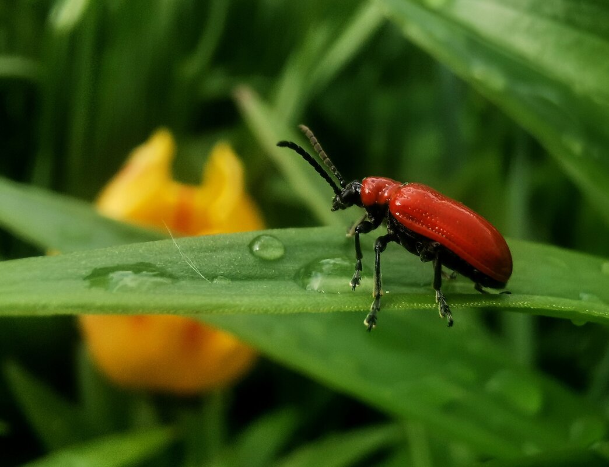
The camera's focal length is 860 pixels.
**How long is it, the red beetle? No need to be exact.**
1 cm

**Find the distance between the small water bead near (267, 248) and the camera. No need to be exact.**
3 cm

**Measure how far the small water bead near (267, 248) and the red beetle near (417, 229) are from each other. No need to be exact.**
1 cm

